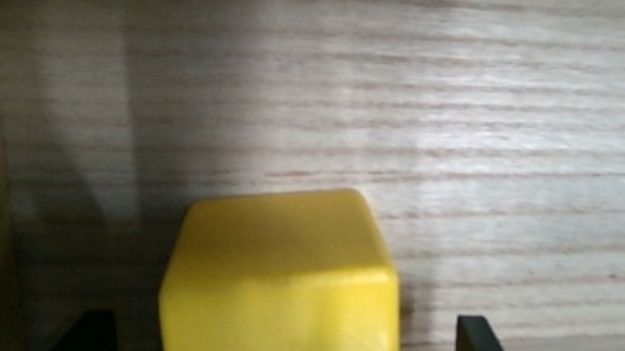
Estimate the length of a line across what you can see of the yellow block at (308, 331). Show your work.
Physical size: about 5.0 cm
Opposite edges: (163, 341), (397, 326)
Size in the image = sqrt((397 - 163)^2 + (341 - 326)^2) = 234 px
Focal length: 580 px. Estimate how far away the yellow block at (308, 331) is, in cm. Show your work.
Distance = focal length * physical size / size in the image = 580 * 5.0 / 234 = 12.4 cm
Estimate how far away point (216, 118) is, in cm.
15.9
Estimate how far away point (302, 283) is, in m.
0.123
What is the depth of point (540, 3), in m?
0.163
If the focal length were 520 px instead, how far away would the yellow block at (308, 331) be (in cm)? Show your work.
Distance = focal length * physical size / size in the image = 520 * 5.0 / 234 = 11.1 cm
